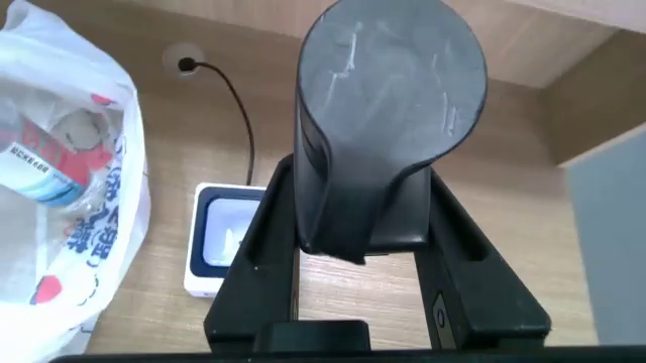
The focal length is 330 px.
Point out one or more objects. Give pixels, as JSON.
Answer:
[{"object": "black cable", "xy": [241, 108]}, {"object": "shopping bag", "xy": [111, 251]}, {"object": "dark grey can", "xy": [389, 111]}]

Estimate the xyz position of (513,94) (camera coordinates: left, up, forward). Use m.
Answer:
(-0.325, 0.141, 0.546)

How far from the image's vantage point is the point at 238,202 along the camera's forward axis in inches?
13.36

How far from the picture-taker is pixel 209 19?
504mm

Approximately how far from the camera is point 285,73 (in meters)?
0.49

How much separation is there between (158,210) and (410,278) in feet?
1.03

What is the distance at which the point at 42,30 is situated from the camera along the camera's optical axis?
0.938ft

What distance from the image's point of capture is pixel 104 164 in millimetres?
402

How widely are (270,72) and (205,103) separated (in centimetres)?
10.6

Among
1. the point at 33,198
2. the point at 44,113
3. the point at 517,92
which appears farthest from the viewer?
the point at 517,92

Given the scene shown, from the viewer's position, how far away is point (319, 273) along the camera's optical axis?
0.39 meters

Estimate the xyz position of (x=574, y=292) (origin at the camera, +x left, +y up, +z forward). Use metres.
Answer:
(-0.337, -0.152, 0.428)

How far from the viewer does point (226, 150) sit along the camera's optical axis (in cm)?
43.4

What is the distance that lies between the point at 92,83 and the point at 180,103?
0.12 metres

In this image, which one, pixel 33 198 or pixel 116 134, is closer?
pixel 33 198

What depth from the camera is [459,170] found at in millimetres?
470

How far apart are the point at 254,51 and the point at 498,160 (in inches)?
15.79
